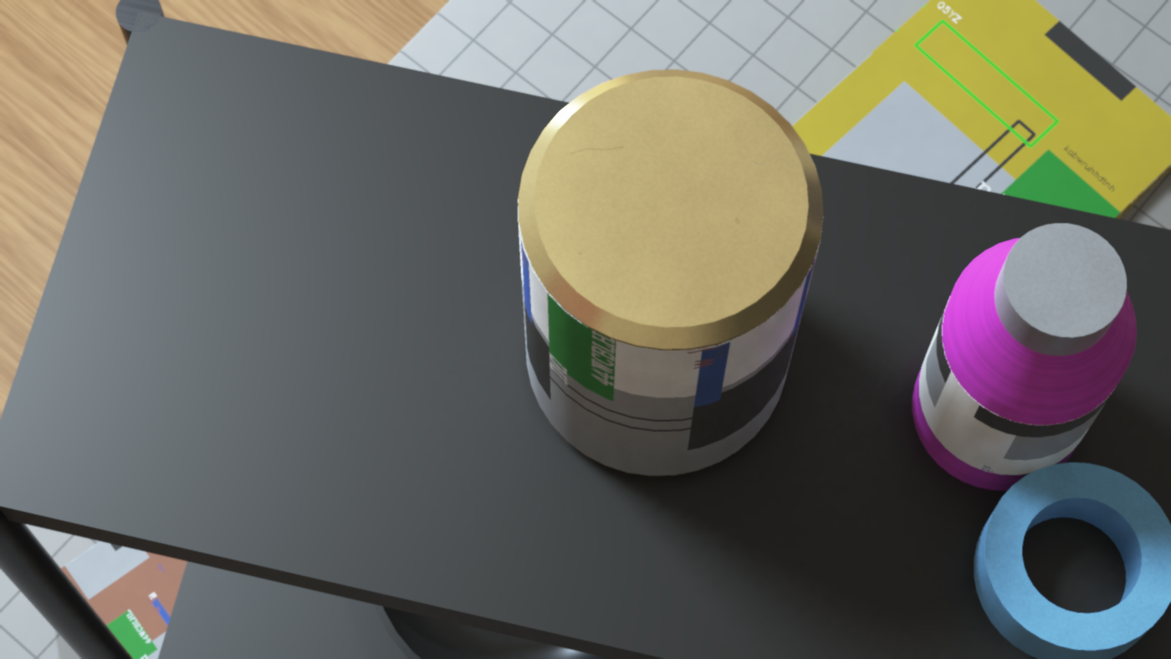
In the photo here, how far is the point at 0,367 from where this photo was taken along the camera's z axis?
190.2 centimetres

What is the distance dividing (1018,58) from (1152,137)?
0.284 feet

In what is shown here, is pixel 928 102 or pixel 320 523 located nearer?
pixel 320 523

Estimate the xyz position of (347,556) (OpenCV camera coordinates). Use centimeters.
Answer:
(-6.6, 6.3, 64.2)

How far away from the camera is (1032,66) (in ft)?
4.30

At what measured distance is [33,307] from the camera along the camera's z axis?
6.301ft

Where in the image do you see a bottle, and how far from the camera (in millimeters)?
(1025, 355), 576 millimeters

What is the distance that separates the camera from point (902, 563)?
642mm

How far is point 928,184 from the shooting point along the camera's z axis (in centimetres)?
68.2

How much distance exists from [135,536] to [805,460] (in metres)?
0.19

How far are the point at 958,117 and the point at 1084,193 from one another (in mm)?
81

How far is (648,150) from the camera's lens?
56.5 centimetres

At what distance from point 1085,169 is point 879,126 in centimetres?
11.6

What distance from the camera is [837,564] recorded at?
64.2 centimetres

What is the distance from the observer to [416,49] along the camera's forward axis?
1.33 meters

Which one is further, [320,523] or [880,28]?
[880,28]

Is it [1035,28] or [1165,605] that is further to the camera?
[1035,28]

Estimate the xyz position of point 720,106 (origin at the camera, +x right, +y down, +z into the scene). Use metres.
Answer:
(0.033, -0.054, 0.569)
